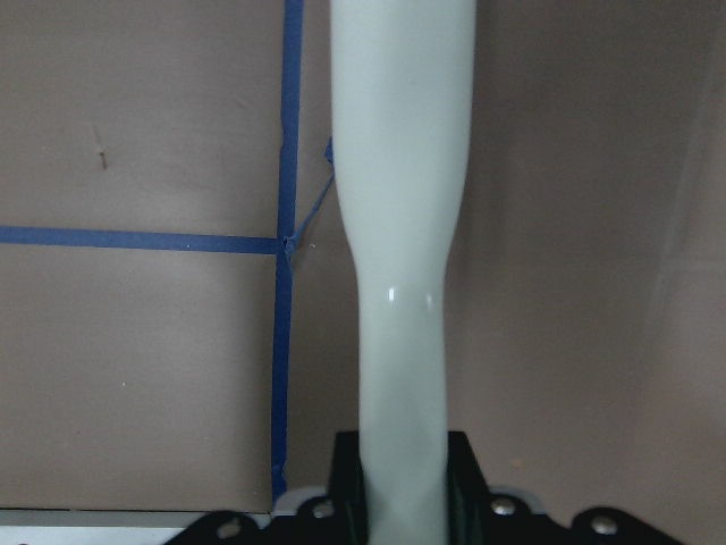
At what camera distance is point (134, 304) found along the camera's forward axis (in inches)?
12.47

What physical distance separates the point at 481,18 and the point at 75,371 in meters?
0.316

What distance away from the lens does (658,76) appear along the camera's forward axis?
295mm

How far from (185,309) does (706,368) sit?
338 mm

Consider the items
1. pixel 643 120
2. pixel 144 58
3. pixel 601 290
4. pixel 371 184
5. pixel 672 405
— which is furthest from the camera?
pixel 672 405

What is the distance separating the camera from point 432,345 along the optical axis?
0.149 m

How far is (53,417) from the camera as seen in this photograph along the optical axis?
1.098 feet

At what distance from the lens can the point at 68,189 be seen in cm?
29.6

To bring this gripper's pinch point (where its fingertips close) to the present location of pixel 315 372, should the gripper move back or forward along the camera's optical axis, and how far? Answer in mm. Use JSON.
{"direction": "forward", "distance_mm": 176}

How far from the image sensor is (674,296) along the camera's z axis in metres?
0.330

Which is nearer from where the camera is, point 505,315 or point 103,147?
point 103,147

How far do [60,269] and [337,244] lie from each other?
0.535 feet

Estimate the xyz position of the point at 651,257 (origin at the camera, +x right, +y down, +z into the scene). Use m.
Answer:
(0.175, -0.011, 0.323)

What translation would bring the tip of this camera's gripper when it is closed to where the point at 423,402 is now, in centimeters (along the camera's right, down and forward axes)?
(0.3, -2.2, -1.5)

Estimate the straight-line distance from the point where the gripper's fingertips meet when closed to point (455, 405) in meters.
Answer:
0.196

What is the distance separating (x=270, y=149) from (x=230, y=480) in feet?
0.725

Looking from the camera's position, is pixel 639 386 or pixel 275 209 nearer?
pixel 275 209

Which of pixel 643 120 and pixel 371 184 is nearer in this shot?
pixel 371 184

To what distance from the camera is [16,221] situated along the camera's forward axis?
0.299 meters

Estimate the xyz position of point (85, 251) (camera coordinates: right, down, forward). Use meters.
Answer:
(-0.163, -0.014, 0.306)

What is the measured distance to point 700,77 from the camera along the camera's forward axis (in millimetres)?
296

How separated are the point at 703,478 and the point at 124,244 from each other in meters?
0.422

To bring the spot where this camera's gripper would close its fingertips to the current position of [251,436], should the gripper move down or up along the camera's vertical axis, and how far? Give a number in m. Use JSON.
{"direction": "down", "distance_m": 0.049}

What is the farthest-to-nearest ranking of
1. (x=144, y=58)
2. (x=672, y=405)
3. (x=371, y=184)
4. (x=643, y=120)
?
(x=672, y=405), (x=643, y=120), (x=144, y=58), (x=371, y=184)

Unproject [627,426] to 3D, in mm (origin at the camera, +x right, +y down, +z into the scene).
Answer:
(178, 103, 358)

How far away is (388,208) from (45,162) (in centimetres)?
23.7

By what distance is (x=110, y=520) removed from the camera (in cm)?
35.6
